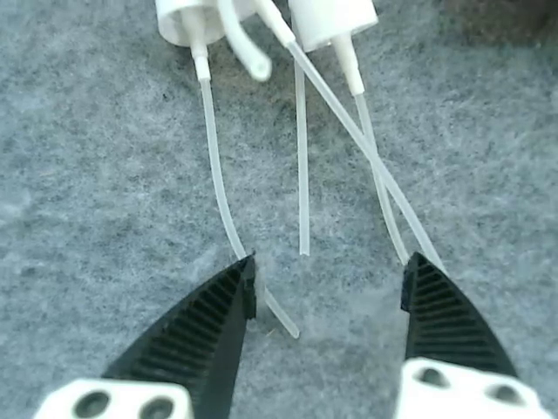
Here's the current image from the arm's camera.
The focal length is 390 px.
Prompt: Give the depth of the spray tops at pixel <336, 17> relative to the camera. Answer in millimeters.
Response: 113 mm

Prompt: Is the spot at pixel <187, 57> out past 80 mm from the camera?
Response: Yes

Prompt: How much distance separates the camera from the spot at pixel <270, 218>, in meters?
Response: 0.134 m

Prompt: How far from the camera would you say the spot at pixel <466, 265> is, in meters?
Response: 0.132 m

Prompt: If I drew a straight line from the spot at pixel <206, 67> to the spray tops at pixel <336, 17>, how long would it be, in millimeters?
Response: 47 mm

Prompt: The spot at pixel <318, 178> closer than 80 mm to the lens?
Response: No

